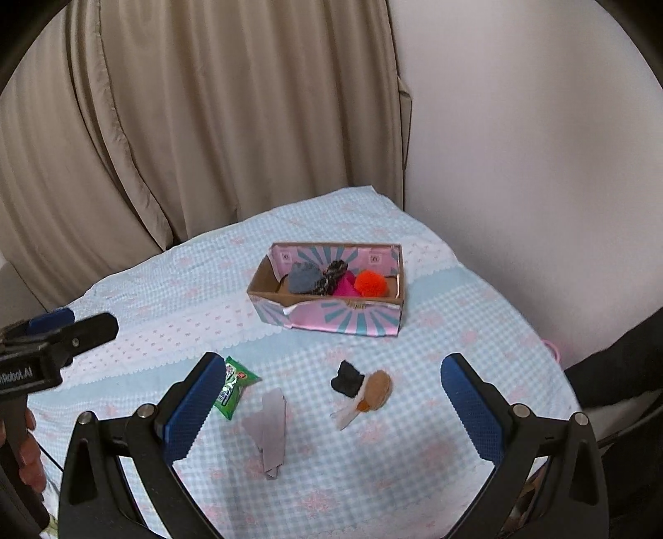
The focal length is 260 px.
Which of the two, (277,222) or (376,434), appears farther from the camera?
(277,222)

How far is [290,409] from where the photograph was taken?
0.407m

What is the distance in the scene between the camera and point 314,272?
0.541 metres

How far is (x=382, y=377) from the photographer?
38.2 cm

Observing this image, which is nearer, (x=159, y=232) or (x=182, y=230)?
(x=159, y=232)

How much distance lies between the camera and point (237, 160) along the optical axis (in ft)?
2.666

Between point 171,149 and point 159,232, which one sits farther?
point 159,232

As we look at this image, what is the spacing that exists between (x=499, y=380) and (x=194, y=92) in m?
1.183

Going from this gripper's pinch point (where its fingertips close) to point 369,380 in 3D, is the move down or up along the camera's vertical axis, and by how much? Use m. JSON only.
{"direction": "down", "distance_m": 0.122}

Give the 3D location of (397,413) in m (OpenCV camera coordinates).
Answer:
(0.109, 0.217, 0.370)

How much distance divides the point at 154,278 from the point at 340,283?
0.661 meters

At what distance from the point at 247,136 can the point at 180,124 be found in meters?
0.255

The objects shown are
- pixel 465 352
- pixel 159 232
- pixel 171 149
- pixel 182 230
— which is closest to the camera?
pixel 465 352

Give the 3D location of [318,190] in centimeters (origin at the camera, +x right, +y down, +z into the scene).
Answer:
(-5.6, -38.3, 101.4)

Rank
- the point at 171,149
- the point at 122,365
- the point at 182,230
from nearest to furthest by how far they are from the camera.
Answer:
the point at 122,365, the point at 171,149, the point at 182,230

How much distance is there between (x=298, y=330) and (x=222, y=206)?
0.684m

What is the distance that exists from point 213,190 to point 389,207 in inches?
26.08

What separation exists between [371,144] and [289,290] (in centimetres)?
74.2

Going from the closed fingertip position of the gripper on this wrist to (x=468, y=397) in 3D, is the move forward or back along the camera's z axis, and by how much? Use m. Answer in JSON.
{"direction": "back", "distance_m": 0.049}

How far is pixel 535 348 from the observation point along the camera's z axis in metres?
0.398

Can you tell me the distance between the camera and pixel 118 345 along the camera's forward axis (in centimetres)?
53.4

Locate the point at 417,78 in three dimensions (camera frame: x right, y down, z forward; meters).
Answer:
(0.300, -0.713, 0.639)

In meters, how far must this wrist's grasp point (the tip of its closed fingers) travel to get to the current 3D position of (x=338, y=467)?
0.312

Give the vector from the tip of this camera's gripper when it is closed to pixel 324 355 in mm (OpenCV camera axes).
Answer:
(-14, 106, 350)

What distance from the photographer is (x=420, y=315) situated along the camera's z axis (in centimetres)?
51.1

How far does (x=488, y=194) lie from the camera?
0.602 metres

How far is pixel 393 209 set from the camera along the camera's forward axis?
2.776 feet
